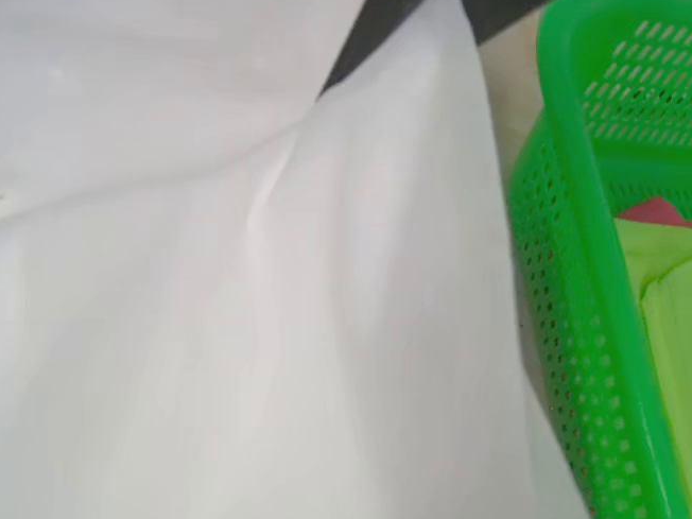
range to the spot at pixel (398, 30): 15.1 cm.
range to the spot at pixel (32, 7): 29.7 cm.
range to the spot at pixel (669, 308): 30.6 cm.
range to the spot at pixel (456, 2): 14.2 cm.
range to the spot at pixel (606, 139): 36.8 cm.
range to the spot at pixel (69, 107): 27.3 cm.
